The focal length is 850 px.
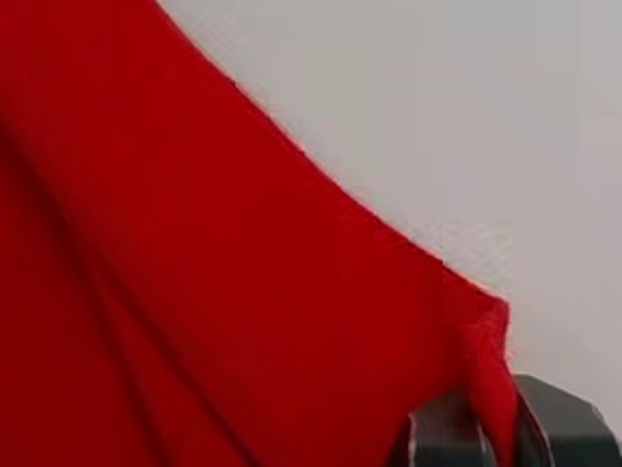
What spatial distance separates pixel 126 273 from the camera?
0.117 metres

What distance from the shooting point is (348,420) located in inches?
3.96

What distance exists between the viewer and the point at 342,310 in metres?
0.111

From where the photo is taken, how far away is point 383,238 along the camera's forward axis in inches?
4.61

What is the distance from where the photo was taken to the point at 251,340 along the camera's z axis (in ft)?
0.359

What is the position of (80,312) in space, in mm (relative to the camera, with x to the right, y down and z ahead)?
(-30, 11, 117)

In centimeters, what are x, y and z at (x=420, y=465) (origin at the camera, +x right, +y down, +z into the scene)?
(0.9, 1.9, 6.8)

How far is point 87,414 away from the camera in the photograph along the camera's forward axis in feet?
0.354

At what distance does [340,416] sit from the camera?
0.332 feet

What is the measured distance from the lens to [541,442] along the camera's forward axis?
0.226ft

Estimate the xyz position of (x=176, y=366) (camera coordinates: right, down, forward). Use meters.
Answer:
(-0.017, 0.017, 0.109)

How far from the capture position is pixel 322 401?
103 mm
